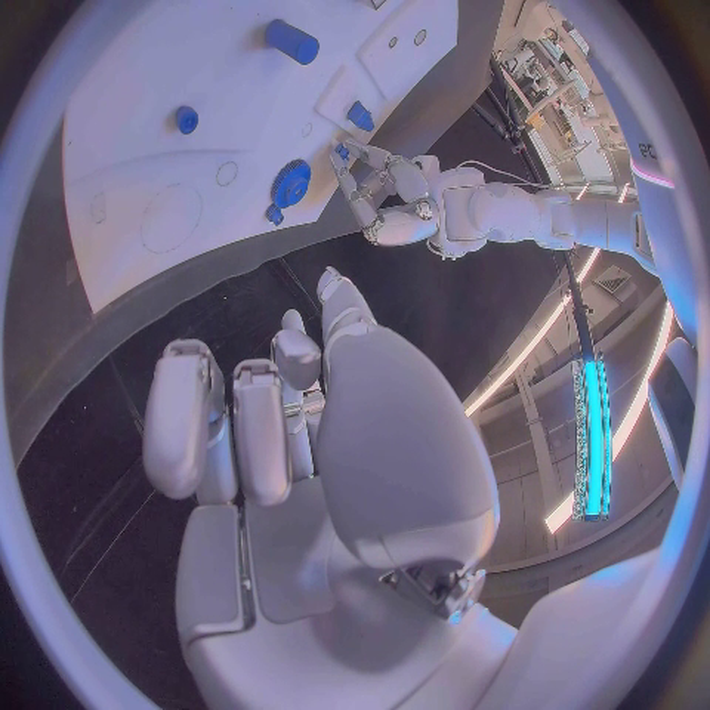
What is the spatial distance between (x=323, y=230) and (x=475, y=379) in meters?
1.09

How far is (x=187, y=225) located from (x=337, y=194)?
0.32 metres

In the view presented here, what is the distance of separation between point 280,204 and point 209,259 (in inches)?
4.38

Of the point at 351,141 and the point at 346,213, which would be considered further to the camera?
the point at 346,213

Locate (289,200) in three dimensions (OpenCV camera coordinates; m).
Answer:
(-0.078, -0.164, 0.229)

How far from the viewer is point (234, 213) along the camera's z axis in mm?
194

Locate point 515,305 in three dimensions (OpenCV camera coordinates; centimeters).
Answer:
(93.6, -21.6, 86.4)

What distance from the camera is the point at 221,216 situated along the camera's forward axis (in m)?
0.18

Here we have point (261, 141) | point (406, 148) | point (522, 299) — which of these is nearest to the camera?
point (261, 141)

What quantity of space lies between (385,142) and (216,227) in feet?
1.15

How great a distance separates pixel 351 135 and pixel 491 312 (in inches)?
40.21

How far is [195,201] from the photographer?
13.6cm

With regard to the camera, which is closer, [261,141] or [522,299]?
[261,141]

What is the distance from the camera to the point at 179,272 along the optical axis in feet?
0.59

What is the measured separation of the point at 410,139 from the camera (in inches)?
14.59

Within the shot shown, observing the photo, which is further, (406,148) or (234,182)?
(406,148)

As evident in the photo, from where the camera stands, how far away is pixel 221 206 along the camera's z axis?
168 mm

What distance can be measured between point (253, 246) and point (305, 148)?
0.489 ft

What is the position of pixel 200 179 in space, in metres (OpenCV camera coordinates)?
(-0.132, -0.125, 0.123)

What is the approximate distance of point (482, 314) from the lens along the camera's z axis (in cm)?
91.0

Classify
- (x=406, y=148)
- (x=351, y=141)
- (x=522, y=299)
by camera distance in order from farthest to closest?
(x=522, y=299) → (x=406, y=148) → (x=351, y=141)

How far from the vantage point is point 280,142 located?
0.16m

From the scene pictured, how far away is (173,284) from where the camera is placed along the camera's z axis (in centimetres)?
18.4
